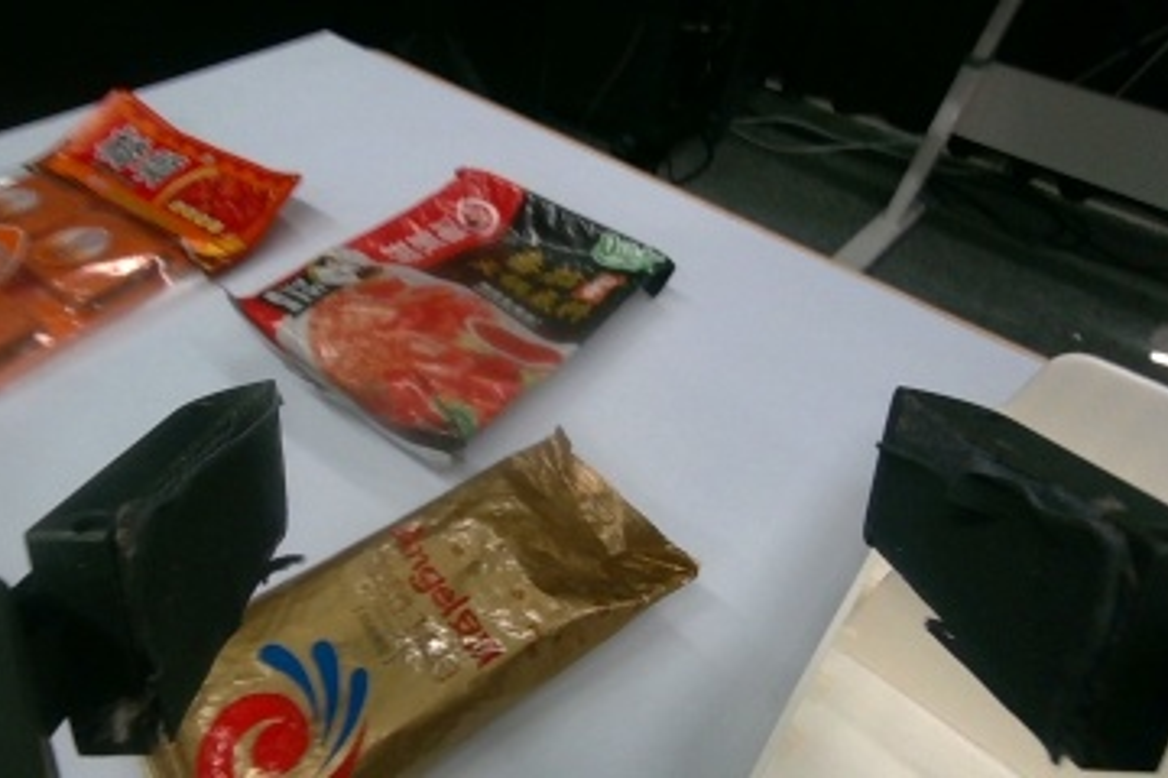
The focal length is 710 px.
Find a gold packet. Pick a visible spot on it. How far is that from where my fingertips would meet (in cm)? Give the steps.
Where the fingertips would meet: at (560, 428), depth ≈ 11.2 cm
Gold packet: at (387, 649), depth ≈ 24.0 cm
Ahead = object depth − fingertip depth = 24.0 − 11.2 = 12.8 cm
Right of the fingertips ≈ -4.9 cm
Down from the fingertips ≈ 8.3 cm
Total distance = √(ahead² + right² + down²) = √(12.8² + (-4.9)² + 8.3²) = 16.0 cm
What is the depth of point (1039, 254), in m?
1.636
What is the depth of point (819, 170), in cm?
184.1
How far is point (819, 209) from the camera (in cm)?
171.2
